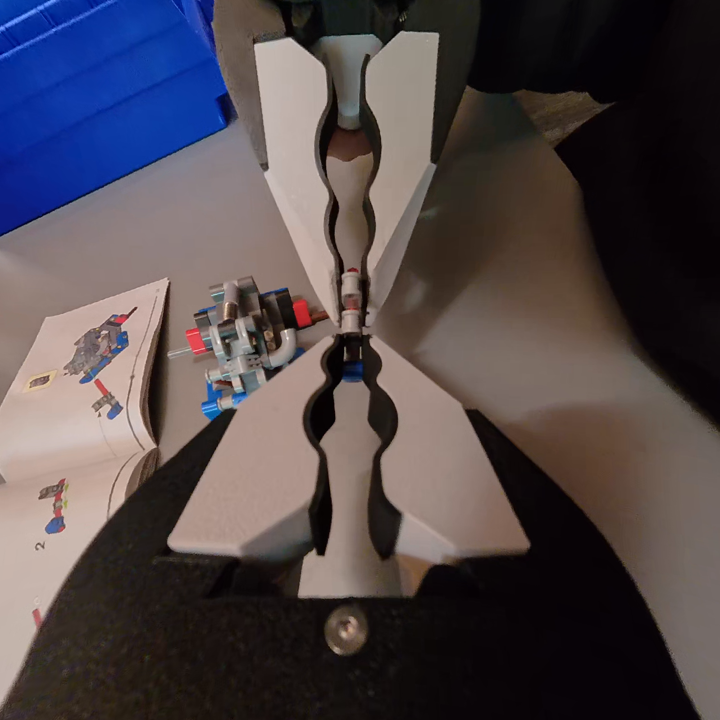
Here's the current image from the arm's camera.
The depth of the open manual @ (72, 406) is 212 mm.
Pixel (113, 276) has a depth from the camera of 286 mm.
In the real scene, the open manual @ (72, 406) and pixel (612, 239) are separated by 319 mm, point to point.
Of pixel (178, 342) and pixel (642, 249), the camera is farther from pixel (178, 342).
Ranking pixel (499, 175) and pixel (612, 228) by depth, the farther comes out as pixel (499, 175).
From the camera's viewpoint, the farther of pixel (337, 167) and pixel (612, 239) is pixel (337, 167).
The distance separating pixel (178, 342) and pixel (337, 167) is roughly 177 mm.
